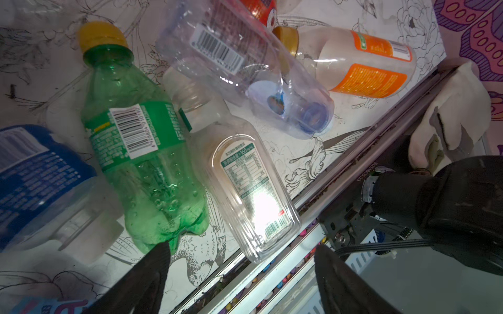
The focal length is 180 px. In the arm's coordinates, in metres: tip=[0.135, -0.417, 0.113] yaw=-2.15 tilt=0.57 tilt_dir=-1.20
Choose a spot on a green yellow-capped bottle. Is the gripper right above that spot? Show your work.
Green yellow-capped bottle: at (141, 152)
Spot straight below the gripper: (210, 202)
Gap right in the image ≈ -0.054 m
Gap up in the image ≈ 0.052 m
Image right, in the arm's axes = (cos(yaw), sin(yaw)) = (cos(-2.15), sin(-2.15)) = (-0.547, -0.837)
Image up, in the arm's axes = (-sin(yaw), cos(yaw)) = (0.837, -0.547)
Move = gap right × image right + gap up × image up = -0.054 × (-0.547, -0.837) + 0.052 × (0.837, -0.547) = (0.073, 0.017) m
Target = tip + move = (0.135, -0.417) + (0.073, 0.017) = (0.208, -0.400) m
Length of the move = √(0.073² + 0.017²) = 0.075 m
Lined up (within 0.02 m)? 0.075 ≥ 0.02, so no
